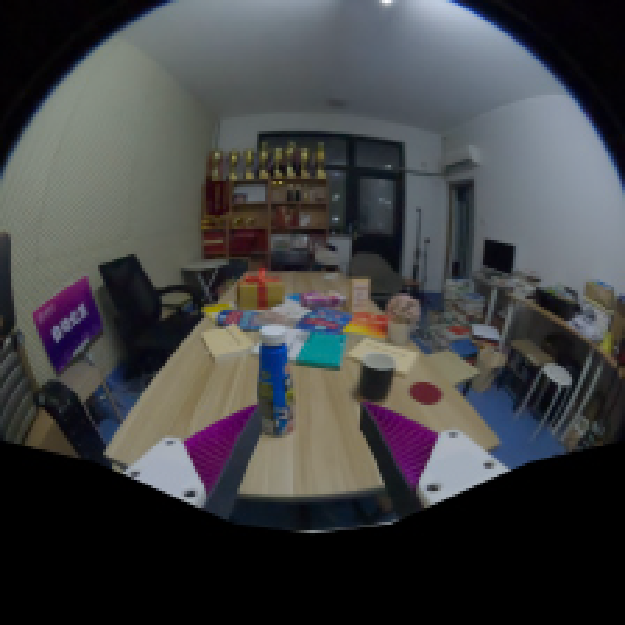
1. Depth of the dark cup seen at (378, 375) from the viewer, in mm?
503 millimeters
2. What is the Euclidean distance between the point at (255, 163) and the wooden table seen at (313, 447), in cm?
371.0 centimeters
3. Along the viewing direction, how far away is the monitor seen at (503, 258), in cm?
209.0 centimeters
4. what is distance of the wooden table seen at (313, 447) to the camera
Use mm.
400 millimeters
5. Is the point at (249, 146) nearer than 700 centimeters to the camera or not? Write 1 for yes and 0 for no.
1
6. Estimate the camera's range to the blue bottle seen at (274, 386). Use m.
0.392 meters
